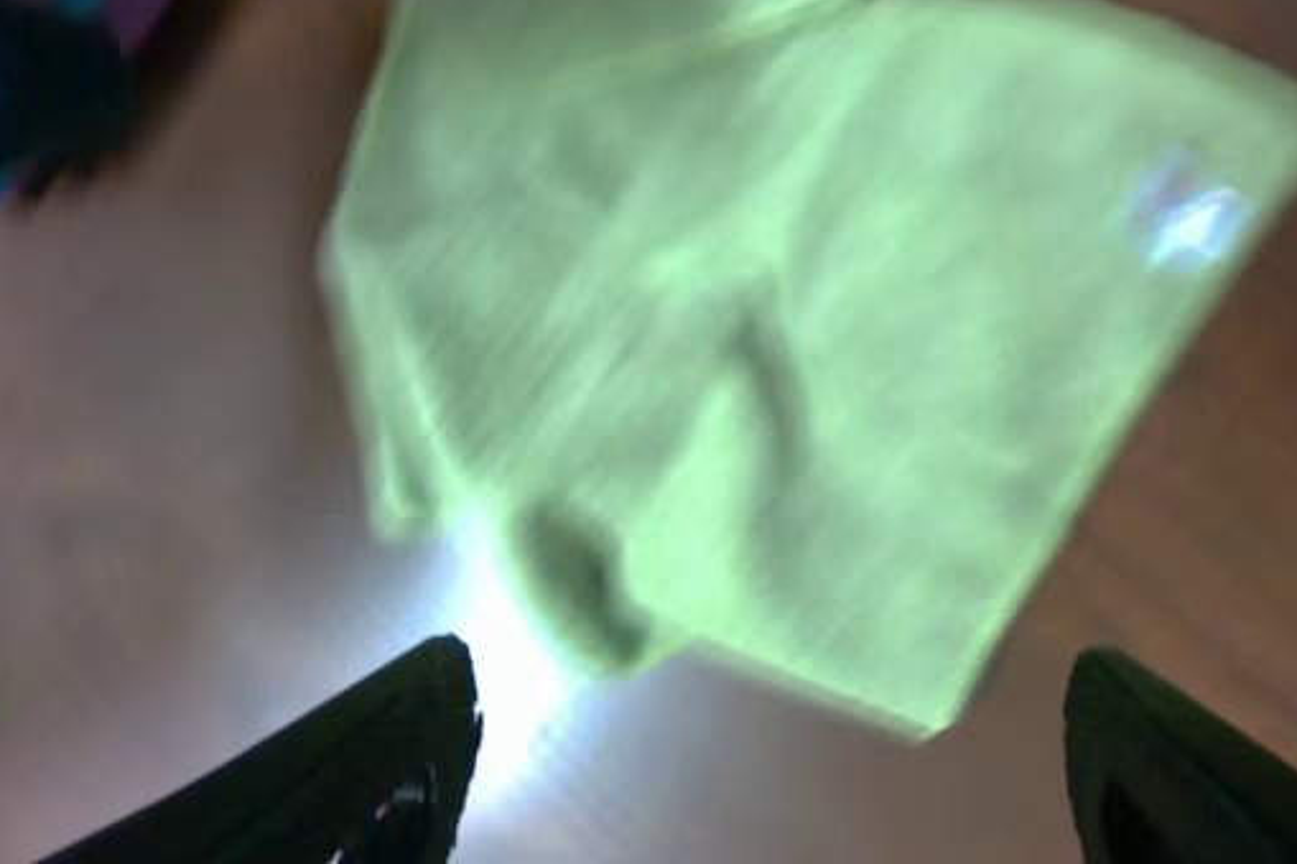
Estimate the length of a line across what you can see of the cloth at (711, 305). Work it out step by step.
Real span: about 30.2 cm
Edge pixels: (331, 226), (1147, 396)
Span in the image = sqrt((1147 - 331)^2 + (396 - 226)^2) = 834 px
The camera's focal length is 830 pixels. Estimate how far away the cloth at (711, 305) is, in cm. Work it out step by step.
Depth = focal length * real span / span in the image = 830 * 30.2 / 834 = 30.1 cm
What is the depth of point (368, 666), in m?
0.321
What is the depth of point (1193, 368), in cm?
26.6
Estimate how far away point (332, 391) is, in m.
0.320
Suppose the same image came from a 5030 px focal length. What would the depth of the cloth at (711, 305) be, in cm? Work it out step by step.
Depth = focal length * real span / span in the image = 5030 * 30.2 / 834 = 182.1 cm
